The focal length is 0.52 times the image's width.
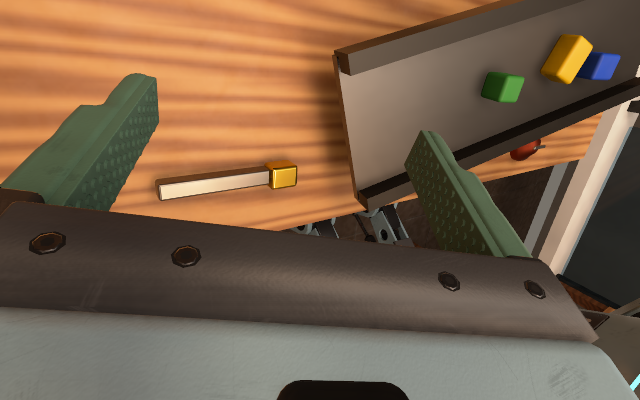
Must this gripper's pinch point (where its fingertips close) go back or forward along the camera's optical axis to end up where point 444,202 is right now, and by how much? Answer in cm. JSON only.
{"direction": "back", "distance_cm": 2.2}

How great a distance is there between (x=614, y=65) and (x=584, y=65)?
0.113ft

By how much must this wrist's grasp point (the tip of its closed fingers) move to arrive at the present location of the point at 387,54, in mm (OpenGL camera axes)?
(70, 95, -150)

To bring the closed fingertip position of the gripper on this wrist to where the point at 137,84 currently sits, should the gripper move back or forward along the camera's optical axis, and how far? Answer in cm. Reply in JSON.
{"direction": "back", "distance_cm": 2.7}

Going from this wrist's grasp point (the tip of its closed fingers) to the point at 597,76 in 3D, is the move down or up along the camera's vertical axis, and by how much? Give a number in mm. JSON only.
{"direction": "up", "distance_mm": 116}

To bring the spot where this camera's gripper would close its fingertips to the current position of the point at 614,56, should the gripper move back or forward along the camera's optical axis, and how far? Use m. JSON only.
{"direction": "forward", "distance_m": 0.257}

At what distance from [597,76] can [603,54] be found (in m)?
0.025

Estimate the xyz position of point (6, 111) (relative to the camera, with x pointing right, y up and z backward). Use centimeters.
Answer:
(-22.3, 6.3, -24.4)

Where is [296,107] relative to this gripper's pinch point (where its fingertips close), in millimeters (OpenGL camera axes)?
(-14, 67, -220)

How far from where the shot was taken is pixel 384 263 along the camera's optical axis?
6.8 cm

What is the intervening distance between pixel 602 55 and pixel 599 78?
2.8cm

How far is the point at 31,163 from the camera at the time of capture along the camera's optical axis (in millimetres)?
82

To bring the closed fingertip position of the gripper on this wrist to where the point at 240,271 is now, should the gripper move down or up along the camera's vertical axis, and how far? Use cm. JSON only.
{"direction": "down", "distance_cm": 4.5}

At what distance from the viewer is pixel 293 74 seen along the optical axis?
35.2 cm

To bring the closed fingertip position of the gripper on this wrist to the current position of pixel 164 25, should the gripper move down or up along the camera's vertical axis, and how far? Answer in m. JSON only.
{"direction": "up", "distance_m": 0.108}

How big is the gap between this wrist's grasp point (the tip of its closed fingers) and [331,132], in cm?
26.5

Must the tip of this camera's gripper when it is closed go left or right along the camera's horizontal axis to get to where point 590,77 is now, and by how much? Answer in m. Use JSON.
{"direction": "right", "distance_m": 0.336}

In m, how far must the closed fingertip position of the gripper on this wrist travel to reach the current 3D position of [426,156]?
0.058

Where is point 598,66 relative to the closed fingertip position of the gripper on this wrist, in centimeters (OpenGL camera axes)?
(33.9, 12.5, -25.5)

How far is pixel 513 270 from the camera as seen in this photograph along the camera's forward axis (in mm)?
76
